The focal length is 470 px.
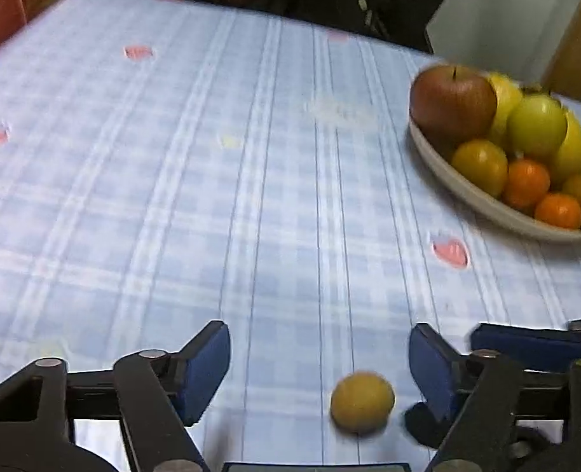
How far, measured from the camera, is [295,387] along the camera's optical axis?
0.685 feet

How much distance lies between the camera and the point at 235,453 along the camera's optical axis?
0.183 metres

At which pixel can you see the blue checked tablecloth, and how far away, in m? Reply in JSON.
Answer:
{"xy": [174, 184], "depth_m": 0.279}

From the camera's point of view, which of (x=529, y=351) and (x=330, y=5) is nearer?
(x=529, y=351)

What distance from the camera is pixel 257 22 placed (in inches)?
18.41

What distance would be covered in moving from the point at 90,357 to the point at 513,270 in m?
0.256

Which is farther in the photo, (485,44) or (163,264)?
(485,44)

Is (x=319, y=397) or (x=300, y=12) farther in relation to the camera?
(x=300, y=12)

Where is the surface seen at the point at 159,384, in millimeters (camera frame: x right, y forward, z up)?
(-26, 89, -30)

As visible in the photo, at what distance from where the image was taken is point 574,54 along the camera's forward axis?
0.617 metres

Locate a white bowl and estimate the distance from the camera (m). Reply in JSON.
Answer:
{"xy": [460, 184], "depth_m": 0.299}

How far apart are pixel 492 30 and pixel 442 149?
3.594 feet

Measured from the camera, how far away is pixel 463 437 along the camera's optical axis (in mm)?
68

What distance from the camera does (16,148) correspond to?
0.272 m

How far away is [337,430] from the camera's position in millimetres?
198

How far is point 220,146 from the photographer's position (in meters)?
0.311

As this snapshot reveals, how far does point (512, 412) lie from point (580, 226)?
30.0 cm

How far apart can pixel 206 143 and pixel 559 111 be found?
0.820 ft

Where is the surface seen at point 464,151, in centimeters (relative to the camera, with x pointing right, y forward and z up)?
(11.8, 30.4, 5.7)

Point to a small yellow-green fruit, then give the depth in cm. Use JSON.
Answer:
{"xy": [363, 402], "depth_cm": 18.7}
